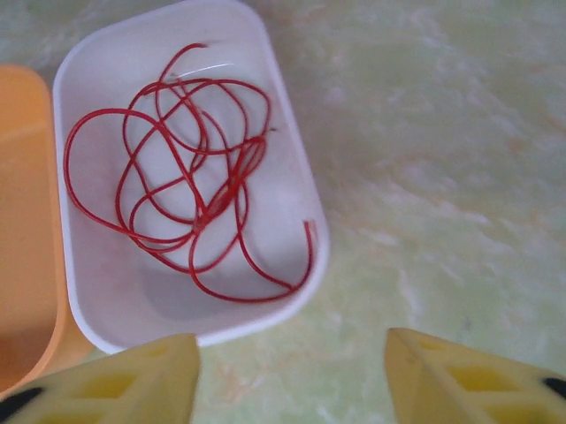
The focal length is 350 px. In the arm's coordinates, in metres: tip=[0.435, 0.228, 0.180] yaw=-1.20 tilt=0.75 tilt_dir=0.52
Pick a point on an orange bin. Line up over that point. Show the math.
Orange bin: at (34, 317)
Spot straight below the gripper: (322, 330)
Error right in the image ≈ -0.229 m
Error up in the image ≈ 0.013 m
Image right, in the arm's axes = (cos(yaw), sin(yaw)) = (cos(-1.20), sin(-1.20)) = (0.362, -0.932)
Image up, in the arm's axes = (-sin(yaw), cos(yaw)) = (0.932, 0.362)
Move = error right * image right + error up * image up = -0.229 * (0.362, -0.932) + 0.013 * (0.932, 0.362) = (-0.071, 0.218) m
Target = tip + move = (0.435, 0.228) + (-0.071, 0.218) = (0.364, 0.446) m
Distance to move = sqrt((-0.071)^2 + 0.218^2) = 0.229 m
Lined up already (within 0.02 m)? 0.229 >= 0.02, so no
